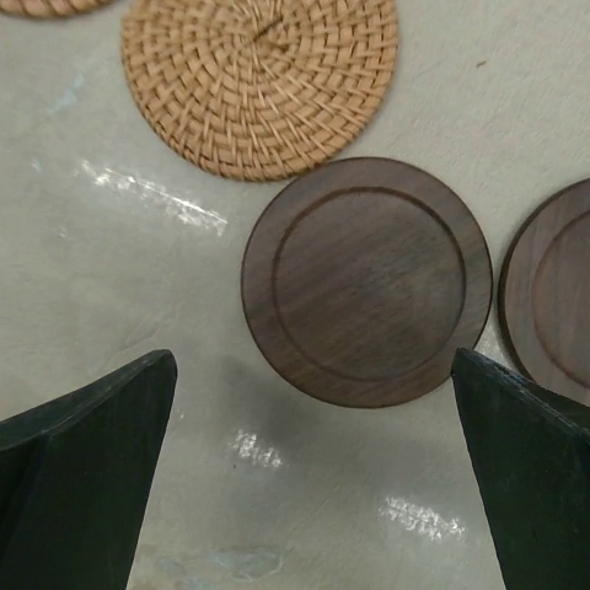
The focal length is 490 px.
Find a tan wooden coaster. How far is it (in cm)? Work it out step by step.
Location: (256, 89)
Endpoints: (132, 90), (385, 90)
Apparent size = 385 - 132 = 253 px
Actual size ~ 9.1 cm
Depth = focal length * actual size / apparent size = 490 * 9.1 / 253 = 17.6 cm
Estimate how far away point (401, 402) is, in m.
0.174
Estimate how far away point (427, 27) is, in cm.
17.5
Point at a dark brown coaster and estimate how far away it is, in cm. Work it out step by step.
Location: (365, 271)
Endpoints: (242, 283), (491, 283)
Apparent size = 491 - 242 = 249 px
Actual size ~ 8.9 cm
Depth = focal length * actual size / apparent size = 490 * 8.9 / 249 = 17.5 cm
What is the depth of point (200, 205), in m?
0.179
